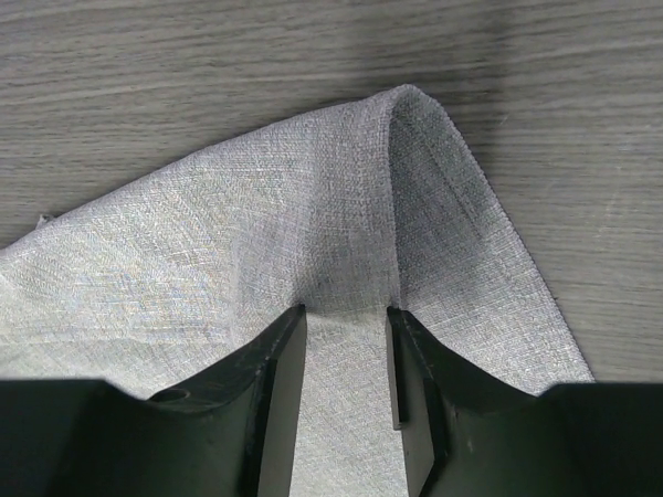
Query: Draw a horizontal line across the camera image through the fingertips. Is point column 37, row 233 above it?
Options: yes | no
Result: yes
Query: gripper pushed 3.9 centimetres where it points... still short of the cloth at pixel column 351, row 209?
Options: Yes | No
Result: No
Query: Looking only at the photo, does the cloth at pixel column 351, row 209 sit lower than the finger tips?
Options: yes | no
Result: no
